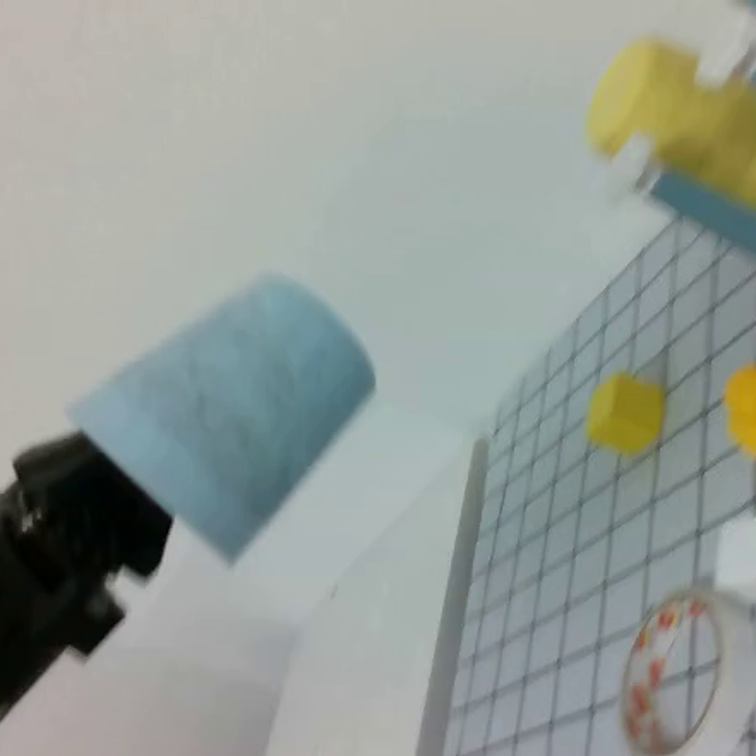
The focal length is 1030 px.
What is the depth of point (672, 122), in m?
0.425
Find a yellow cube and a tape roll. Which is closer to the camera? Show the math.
Yellow cube: pixel (628, 407), depth ≈ 57.7 cm
Tape roll: pixel (655, 720), depth ≈ 46.8 cm
Comparison: 46.8 < 57.7
Answer: tape roll
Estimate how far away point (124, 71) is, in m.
0.663
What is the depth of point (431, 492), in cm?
97.6
